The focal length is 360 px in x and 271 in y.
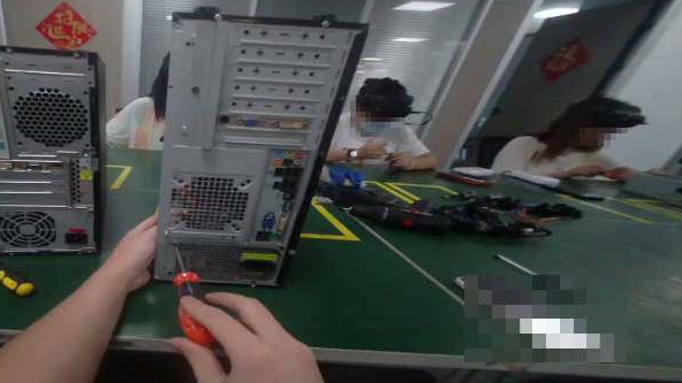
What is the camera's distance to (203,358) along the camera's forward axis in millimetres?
239

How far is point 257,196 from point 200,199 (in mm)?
67

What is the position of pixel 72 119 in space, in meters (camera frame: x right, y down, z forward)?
(-0.307, -0.126, 0.371)

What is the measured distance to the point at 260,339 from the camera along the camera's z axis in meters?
0.224

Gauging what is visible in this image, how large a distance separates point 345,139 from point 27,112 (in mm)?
1453

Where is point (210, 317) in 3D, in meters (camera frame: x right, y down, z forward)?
(-0.084, 0.117, 0.237)

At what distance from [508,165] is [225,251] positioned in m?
1.934

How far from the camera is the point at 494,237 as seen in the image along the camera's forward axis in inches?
37.05

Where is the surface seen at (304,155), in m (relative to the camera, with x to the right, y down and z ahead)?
(-0.039, -0.053, 0.431)

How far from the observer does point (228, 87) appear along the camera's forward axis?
1.197 feet

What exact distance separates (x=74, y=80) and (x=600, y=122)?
6.559ft

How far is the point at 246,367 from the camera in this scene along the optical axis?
0.204 m

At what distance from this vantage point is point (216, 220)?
0.426 m

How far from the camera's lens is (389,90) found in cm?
159.7

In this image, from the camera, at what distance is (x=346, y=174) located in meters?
1.211

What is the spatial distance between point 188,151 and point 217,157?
0.109 ft

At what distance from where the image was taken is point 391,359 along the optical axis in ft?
1.528
